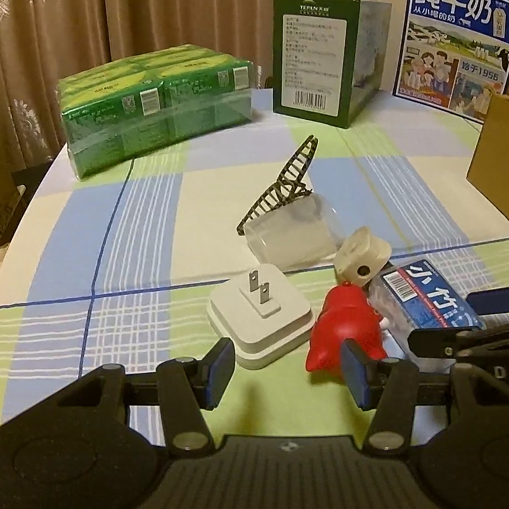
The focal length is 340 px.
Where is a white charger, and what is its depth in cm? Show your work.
Location: (256, 309)
Endpoints: (237, 276), (284, 353)
Span in pixels = √((284 - 237)² + (353 - 276)²) = 90 px
True span ≈ 6.3 cm
Depth = focal length · true span / span in pixels = 340 · 6.3 / 90 = 23.8 cm
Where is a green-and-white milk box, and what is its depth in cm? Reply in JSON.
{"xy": [328, 39], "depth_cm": 38.1}
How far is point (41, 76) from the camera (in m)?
0.97
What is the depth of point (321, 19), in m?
0.36
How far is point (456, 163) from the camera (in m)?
0.43
